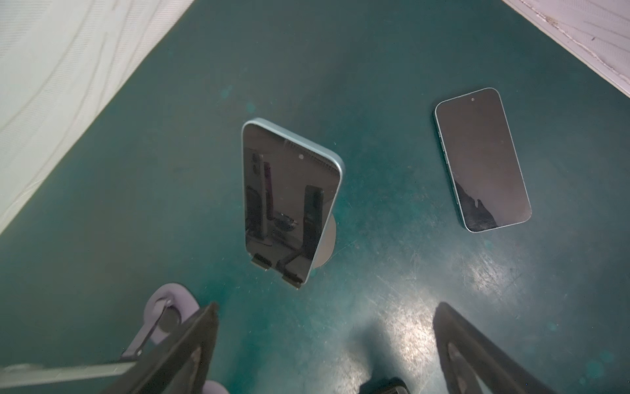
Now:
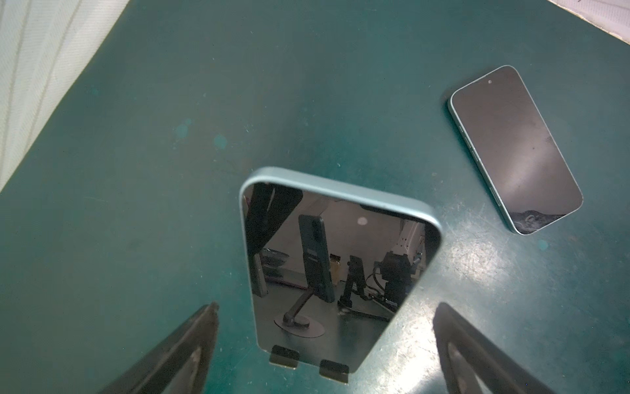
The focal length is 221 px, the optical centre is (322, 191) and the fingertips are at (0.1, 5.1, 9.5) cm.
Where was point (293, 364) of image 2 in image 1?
[266, 267]
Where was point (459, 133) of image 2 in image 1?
[437, 137]
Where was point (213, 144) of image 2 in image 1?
[244, 108]
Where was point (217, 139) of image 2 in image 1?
[248, 105]
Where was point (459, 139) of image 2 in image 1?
[437, 143]
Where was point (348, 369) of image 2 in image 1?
[301, 281]
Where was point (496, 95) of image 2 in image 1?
[476, 111]
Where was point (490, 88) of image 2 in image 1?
[472, 104]
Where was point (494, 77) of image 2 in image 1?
[477, 96]
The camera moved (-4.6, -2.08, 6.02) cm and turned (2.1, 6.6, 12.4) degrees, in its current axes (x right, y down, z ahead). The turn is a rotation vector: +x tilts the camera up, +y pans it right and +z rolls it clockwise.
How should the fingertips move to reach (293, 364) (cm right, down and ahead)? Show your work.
Match in image 1: (266, 267)
Lens distortion: small
Corrected for the turn = (266, 267) rotated by (-2.1, -6.6, -12.4) degrees = (257, 292)
Parallax in y = 292 - 364 = -72 px
Pixels from centre = 292 - 191 = 101 px
Depth = (focal length * move down - pixels from centre * move ahead) / parallax = (221 * (-2.08) - 101 * 6.02) / (-72) = (-459.68 - 608.02) / (-72) = -1067.7 / (-72) = 14.8 cm
Right of the camera ~ -2.0 cm
Down from the camera ~ 10.8 cm
From the fingertips = (right, down, depth) - fingertips = (-2.0, 10.8, 14.8) - (0.1, 5.1, 9.5) = (-2.1, 5.7, 5.3) cm
Between the fingers? no
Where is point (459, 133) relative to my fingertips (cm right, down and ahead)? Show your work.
Match in image 1: (437, 137)
Lens distortion: small
Corrected for the turn = (437, 137) rotated by (-2.1, -6.6, -12.4) degrees = (393, 128)
Parallax in x = 393 - 459 = -66 px
Pixels from centre = 393 - 322 = 71 px
Depth = (focal length * move right - pixels from centre * move ahead) / parallax = (221 * (-4.6) - 71 * 6.02) / (-66) = (-1016.6 - 427.42) / (-66) = -1444.02 / (-66) = 21.9 cm
Right of the camera ~ 13.5 cm
Down from the camera ~ -5.4 cm
From the fingertips = (right, down, depth) - fingertips = (13.5, -5.4, 21.9) - (0.1, 5.1, 9.5) = (13.4, -10.5, 12.4) cm
Between the fingers? no
